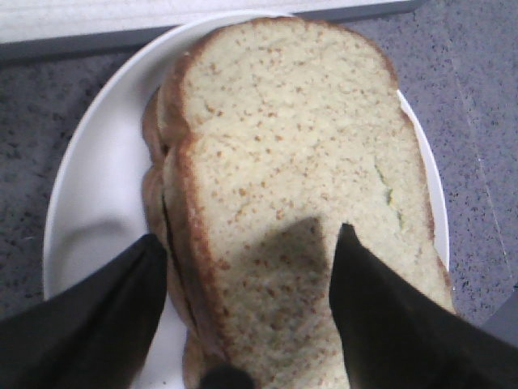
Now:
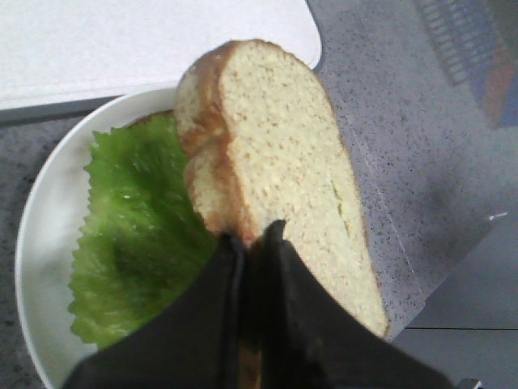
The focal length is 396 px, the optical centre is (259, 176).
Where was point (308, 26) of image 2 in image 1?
out of view
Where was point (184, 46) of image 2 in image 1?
out of view
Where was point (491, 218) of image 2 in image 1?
out of view
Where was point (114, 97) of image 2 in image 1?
[176, 27]
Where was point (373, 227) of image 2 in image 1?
[468, 201]
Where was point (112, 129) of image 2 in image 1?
hidden
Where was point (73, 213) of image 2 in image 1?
[124, 183]
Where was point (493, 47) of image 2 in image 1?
out of view
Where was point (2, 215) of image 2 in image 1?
[37, 183]
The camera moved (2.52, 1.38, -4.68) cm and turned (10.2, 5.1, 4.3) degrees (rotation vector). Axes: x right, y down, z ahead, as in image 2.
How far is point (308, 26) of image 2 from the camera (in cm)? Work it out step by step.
Same point in image 1: out of view, so can't triangulate
Depth by eye ≈ 31.9 cm
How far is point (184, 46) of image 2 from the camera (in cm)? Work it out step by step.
Same point in image 1: out of view, so can't triangulate
Depth by eye ≈ 24.0 cm
